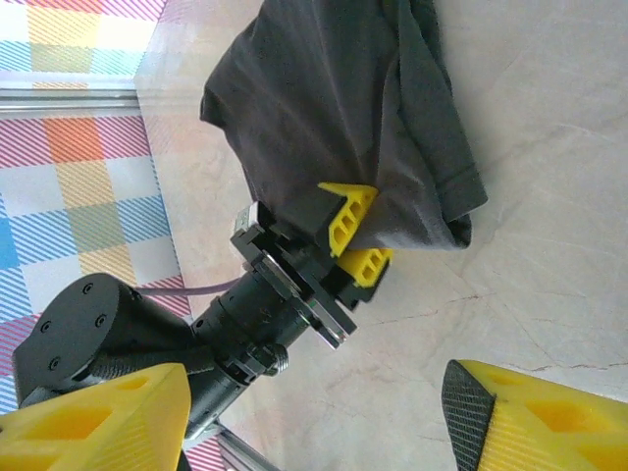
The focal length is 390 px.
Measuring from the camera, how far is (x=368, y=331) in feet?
1.118

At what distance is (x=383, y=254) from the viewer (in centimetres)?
27.0

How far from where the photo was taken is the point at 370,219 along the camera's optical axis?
0.827 ft

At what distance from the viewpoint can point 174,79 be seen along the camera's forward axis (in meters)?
0.576

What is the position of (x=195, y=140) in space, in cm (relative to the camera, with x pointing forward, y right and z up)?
(56.0, -16.6, 14.0)

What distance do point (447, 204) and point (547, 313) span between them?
3.22 inches

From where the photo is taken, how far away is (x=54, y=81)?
26.53 inches

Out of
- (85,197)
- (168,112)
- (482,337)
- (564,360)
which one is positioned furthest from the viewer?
(85,197)

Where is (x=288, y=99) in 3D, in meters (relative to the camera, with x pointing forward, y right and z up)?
(0.316, -0.017, 0.113)

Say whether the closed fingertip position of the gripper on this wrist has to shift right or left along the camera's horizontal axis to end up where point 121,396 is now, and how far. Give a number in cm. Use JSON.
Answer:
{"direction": "left", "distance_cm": 3.7}

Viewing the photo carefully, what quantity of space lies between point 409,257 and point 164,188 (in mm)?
574

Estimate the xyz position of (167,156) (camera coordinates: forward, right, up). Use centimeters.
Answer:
(67.6, -25.0, 14.1)

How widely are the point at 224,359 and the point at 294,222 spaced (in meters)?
0.094

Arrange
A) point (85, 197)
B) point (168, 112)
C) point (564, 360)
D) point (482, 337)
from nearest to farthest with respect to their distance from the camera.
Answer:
point (564, 360), point (482, 337), point (168, 112), point (85, 197)

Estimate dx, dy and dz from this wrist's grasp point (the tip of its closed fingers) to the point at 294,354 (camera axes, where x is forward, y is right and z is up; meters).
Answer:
(0.365, -0.019, -0.105)

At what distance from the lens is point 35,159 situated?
696mm

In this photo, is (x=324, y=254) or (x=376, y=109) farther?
(x=376, y=109)

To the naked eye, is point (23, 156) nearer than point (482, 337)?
No

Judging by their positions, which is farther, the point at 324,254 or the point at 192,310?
the point at 192,310

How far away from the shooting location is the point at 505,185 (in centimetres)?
21.8

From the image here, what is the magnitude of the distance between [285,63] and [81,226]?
591 mm

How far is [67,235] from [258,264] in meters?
0.642

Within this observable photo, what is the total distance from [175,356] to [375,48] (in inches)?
8.80

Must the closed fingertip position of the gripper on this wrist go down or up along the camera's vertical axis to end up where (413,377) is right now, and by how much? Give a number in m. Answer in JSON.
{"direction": "down", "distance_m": 0.077}

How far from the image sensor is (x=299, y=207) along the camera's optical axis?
254mm

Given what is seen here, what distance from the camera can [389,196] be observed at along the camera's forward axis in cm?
24.8

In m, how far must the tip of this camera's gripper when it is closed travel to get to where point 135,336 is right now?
0.123
